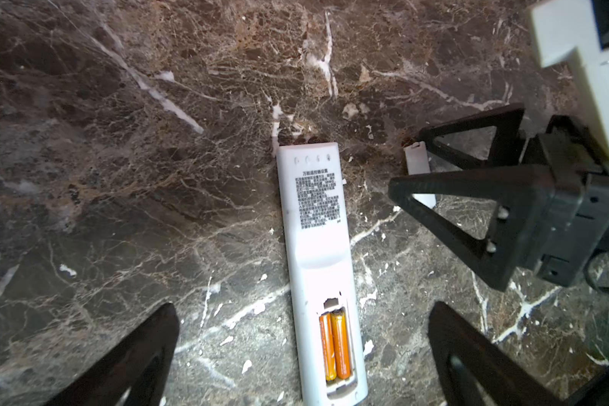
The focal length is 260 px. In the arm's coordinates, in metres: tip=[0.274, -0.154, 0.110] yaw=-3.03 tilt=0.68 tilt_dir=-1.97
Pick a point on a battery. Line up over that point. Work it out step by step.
Battery: at (337, 316)
Spot straight below the gripper: (248, 260)
Offset right in the image ≈ 0.062 m
Offset up in the image ≈ -0.038 m
Image right, in the arm's axes = (cos(yaw), sin(yaw)) = (cos(-3.03), sin(-3.03)) = (-0.994, -0.111)
Image up, in the arm's axes = (-sin(yaw), cos(yaw)) = (0.111, -0.994)
Move = offset right * image right + offset up * image up = 0.062 * (-0.994, -0.111) + (-0.038) * (0.111, -0.994) = (-0.066, 0.031) m
Target = tip + move = (0.274, -0.154) + (-0.066, 0.031) = (0.208, -0.123) m
Distance to move = sqrt((-0.066)^2 + 0.031^2) = 0.073 m
Lined up already (within 0.02 m)? 0.073 >= 0.02, so no
